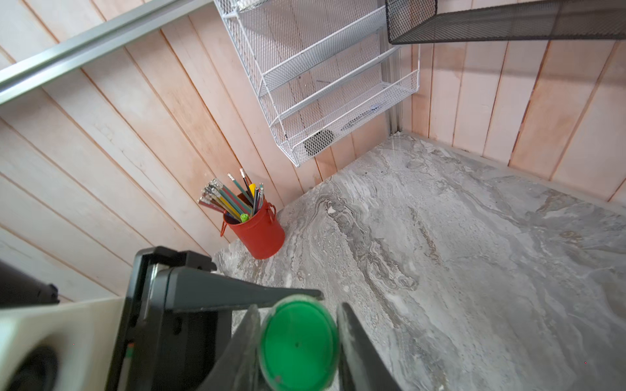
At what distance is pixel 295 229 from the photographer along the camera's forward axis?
522 millimetres

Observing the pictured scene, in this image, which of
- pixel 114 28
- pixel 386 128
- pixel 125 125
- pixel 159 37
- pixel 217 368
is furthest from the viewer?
pixel 386 128

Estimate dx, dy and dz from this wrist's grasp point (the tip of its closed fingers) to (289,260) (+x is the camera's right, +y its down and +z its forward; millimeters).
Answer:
(-24, 83, 371)

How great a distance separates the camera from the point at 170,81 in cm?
42.6

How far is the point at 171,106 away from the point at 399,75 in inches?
21.24

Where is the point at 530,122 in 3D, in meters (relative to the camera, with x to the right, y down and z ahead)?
(0.412, -0.117, 0.390)

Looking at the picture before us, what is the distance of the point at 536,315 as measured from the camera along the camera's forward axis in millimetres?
273

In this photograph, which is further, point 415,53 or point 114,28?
point 415,53

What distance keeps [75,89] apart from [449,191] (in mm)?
712

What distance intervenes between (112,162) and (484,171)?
75.7 cm

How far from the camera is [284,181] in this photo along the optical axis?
0.628 metres

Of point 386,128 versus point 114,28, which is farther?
point 386,128

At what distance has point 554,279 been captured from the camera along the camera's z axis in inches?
11.44

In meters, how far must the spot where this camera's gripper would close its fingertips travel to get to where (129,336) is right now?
0.085

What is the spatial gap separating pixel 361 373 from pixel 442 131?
2.059ft

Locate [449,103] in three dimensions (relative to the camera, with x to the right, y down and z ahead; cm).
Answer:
(34.2, -19.1, 50.1)

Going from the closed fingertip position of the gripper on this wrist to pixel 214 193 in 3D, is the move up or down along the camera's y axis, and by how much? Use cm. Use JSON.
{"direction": "up", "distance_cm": 5.0}

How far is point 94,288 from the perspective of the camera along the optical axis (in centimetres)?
54.1

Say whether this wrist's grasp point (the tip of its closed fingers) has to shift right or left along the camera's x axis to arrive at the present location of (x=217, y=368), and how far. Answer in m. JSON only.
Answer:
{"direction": "left", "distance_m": 0.025}

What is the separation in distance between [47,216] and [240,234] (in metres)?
0.390

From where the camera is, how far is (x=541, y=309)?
276 millimetres

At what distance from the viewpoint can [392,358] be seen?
0.295 metres

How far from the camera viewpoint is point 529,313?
0.907ft

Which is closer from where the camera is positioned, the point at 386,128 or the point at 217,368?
the point at 217,368

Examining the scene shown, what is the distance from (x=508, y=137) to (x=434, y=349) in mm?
402

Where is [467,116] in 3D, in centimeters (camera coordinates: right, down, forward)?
(36.8, -15.6, 47.9)

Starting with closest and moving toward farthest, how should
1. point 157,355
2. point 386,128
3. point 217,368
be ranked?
point 217,368, point 157,355, point 386,128
